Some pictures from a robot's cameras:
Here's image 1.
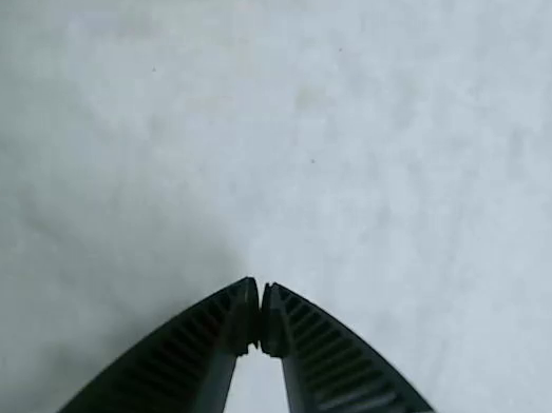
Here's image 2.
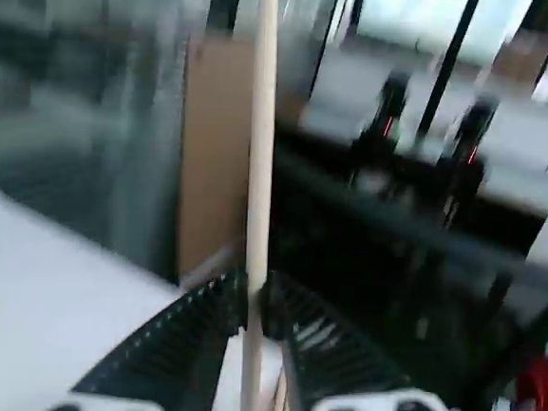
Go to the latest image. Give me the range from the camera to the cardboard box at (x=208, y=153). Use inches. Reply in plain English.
The camera is 52.3 inches from the cardboard box at (x=208, y=153).
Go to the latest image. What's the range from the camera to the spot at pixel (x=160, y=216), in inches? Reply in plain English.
53.0 inches from the camera.
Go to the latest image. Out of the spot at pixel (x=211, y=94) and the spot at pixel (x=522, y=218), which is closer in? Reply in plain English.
The nearer one is the spot at pixel (x=211, y=94).
